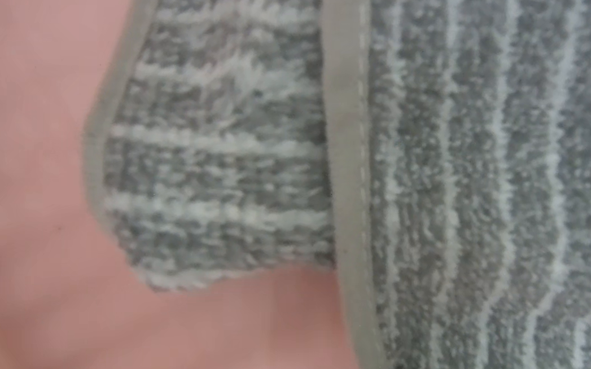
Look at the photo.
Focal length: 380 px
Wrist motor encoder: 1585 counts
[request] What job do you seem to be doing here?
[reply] Probably folding a cloth
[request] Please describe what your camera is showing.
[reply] A blurry close-up shows grey fabric with white stripes and a plain pale edging, overlapping in layers on a pink surface.
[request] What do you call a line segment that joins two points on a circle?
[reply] It is called a chord.
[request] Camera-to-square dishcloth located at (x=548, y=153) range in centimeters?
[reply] 7.0 cm
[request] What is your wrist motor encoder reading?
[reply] 1585 counts
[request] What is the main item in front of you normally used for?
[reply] Wiping or drying things
